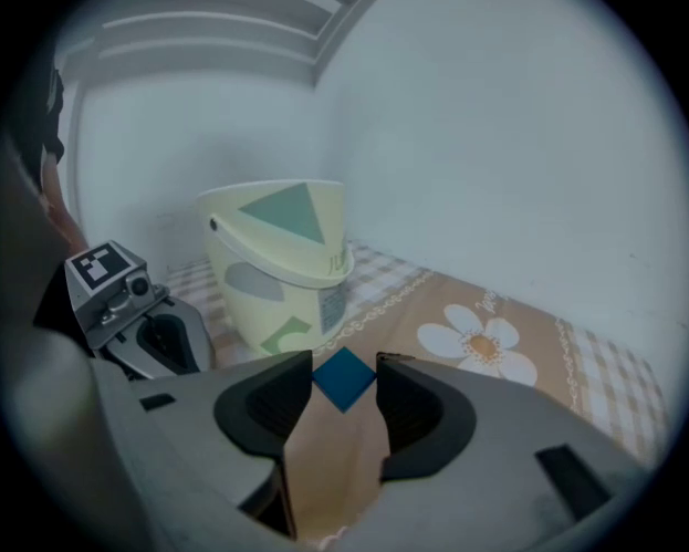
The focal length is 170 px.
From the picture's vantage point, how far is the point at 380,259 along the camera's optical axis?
0.483m

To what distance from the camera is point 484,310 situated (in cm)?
25.7

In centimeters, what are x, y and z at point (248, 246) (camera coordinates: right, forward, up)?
(-7.7, 12.1, 2.4)

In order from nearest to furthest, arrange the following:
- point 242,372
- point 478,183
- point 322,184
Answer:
point 242,372, point 322,184, point 478,183

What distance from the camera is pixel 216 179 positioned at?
0.450 meters

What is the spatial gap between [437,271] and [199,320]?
482 mm

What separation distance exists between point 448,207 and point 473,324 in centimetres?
27.3

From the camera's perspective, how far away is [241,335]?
0.191 meters

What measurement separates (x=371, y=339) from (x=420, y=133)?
0.483m

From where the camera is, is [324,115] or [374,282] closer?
[374,282]

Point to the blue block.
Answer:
[344, 378]

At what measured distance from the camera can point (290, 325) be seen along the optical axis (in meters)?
0.170

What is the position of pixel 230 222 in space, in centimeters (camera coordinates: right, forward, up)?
(-9.1, 11.5, 4.2)

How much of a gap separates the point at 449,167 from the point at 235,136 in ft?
2.307

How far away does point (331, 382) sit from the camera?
0.099 metres

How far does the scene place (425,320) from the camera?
0.248 meters

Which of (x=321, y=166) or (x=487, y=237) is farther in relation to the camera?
(x=321, y=166)

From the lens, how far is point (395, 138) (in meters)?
0.373
